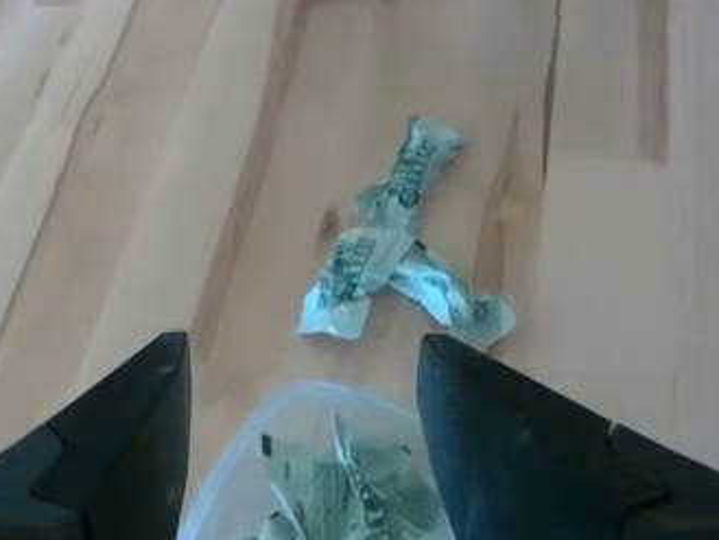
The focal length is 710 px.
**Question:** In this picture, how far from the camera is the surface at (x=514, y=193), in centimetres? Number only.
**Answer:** 29.9

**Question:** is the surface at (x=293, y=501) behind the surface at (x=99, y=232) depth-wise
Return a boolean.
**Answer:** false

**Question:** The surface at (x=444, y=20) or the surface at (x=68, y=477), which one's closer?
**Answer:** surface at (x=68, y=477)

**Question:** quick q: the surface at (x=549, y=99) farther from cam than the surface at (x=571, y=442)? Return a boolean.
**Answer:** true

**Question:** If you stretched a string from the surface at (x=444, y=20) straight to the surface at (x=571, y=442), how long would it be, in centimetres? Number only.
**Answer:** 30.7

